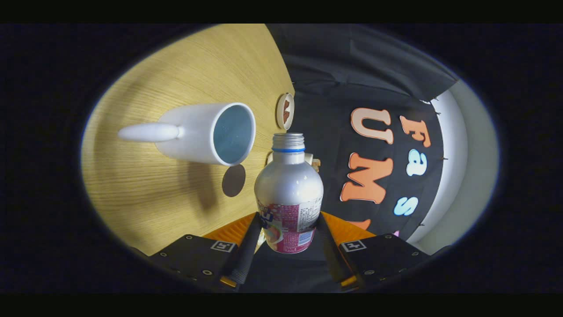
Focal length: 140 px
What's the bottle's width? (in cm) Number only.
5.9

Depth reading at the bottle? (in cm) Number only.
10.5

